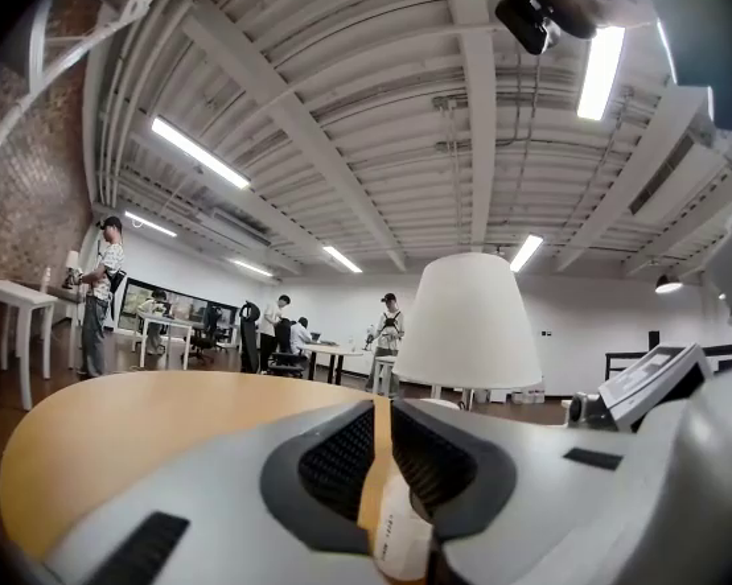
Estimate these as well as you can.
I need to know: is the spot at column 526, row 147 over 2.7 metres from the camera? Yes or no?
No.
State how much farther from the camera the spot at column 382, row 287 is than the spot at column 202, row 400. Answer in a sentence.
Depth-wise, the spot at column 382, row 287 exceeds the spot at column 202, row 400 by 4.31 metres.
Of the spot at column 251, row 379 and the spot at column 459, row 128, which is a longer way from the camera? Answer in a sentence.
Between the spot at column 251, row 379 and the spot at column 459, row 128, the more distant from the lens is the spot at column 459, row 128.
